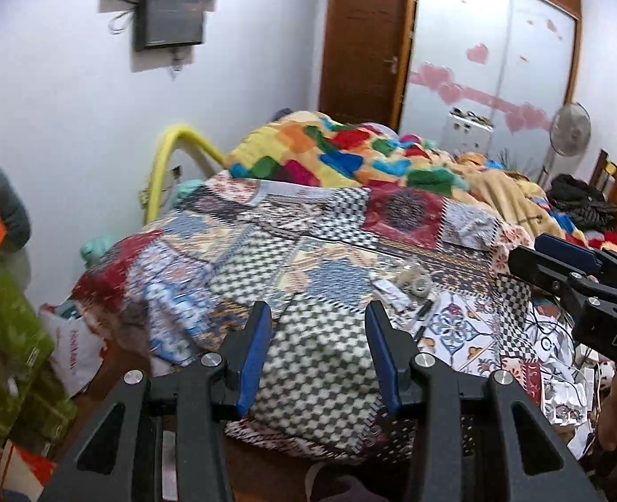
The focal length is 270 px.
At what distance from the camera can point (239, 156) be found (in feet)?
2.924

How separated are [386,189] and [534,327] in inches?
22.46

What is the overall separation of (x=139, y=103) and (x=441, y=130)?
2.172m

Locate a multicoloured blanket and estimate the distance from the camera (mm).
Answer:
(353, 155), 922 mm

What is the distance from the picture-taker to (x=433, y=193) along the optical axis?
0.678m

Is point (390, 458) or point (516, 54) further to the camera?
point (516, 54)

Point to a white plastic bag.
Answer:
(73, 353)

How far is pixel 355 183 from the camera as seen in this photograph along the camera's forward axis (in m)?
0.840

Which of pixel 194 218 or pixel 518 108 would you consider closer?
pixel 194 218

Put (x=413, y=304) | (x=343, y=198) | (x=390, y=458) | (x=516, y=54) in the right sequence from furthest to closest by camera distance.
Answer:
1. (x=516, y=54)
2. (x=343, y=198)
3. (x=413, y=304)
4. (x=390, y=458)

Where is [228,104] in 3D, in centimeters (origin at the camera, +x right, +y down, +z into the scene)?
(-54.1, -95.8, 155.2)

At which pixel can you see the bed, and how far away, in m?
(319, 379), 0.401 m

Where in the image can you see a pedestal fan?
(570, 130)

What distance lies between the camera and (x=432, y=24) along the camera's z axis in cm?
140.4

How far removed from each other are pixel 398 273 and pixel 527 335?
396 mm

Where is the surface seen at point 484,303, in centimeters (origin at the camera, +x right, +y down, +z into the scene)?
(36.6, 11.5, 47.3)

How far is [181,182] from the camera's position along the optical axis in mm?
1420

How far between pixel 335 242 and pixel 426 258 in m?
0.216

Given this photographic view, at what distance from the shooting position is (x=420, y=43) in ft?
5.084

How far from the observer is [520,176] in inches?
43.33

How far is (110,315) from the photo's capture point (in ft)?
1.553
